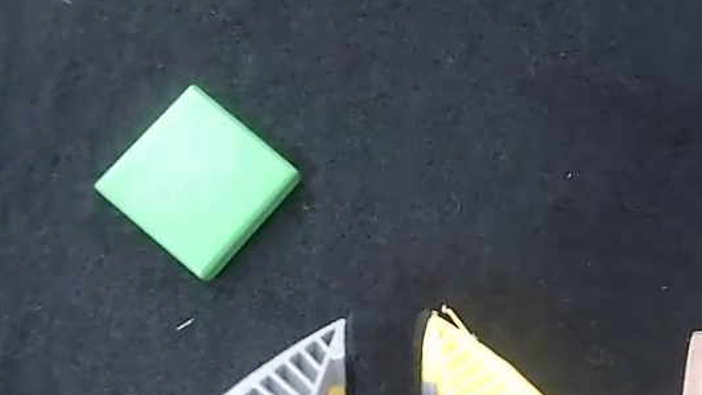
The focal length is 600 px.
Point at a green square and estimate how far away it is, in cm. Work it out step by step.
Location: (197, 180)
Opposite edges: (143, 133), (256, 231)
Apparent size = √((256 - 143)² + (231 - 133)²) = 150 px
Physical size ≈ 3.5 cm
Depth = focal length · physical size / apparent size = 600 · 3.5 / 150 = 14.0 cm
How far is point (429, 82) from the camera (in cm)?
15.4
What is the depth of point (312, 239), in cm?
14.7
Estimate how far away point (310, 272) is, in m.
0.146
